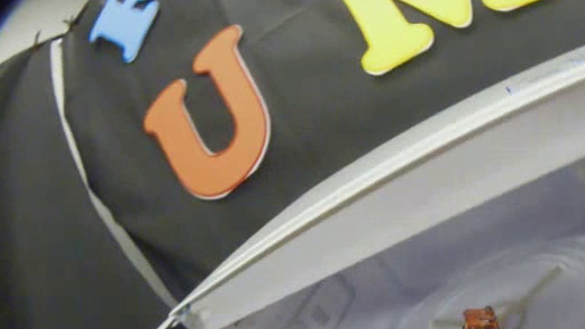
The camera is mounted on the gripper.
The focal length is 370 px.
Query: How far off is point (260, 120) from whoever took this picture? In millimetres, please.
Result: Looks like 636 millimetres.
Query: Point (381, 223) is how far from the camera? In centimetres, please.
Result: I'd say 16 centimetres.
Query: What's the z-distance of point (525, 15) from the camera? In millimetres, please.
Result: That's 420 millimetres.
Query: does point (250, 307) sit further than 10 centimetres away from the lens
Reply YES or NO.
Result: YES.
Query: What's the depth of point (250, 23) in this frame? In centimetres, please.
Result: Its depth is about 61 centimetres.
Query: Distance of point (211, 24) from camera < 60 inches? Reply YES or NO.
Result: YES.
